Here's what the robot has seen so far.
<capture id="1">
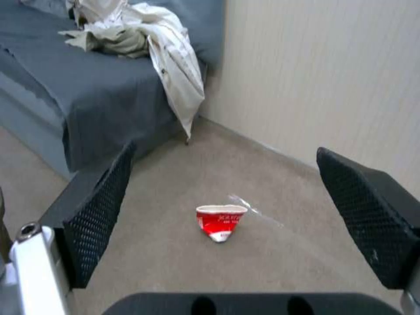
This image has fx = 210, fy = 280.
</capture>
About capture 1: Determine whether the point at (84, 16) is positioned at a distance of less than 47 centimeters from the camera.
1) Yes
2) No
2

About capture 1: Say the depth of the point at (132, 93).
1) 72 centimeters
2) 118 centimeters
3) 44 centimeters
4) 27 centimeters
1

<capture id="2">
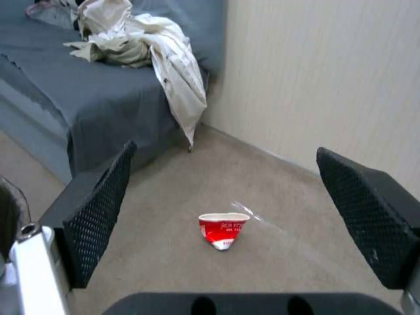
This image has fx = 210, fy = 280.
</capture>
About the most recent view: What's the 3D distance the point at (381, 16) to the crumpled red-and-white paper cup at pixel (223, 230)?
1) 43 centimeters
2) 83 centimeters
2

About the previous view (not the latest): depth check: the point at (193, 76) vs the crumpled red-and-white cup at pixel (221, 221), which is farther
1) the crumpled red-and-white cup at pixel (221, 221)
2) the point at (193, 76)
2

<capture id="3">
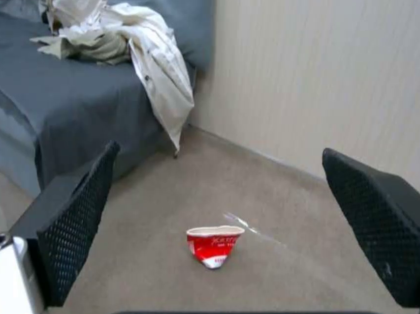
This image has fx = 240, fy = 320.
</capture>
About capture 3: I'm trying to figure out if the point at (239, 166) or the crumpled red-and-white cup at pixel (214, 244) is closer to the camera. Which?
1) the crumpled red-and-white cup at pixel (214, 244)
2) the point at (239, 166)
1

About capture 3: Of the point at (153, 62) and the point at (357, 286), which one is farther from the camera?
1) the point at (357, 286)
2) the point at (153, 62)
2

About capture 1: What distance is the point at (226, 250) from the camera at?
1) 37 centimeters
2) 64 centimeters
2

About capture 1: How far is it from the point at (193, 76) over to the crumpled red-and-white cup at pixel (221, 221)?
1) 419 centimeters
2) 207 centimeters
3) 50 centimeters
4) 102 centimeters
3

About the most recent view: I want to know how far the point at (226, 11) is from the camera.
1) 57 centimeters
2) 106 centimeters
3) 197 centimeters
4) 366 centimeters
2

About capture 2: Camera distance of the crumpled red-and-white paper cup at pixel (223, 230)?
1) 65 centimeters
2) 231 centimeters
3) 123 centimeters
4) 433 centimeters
1

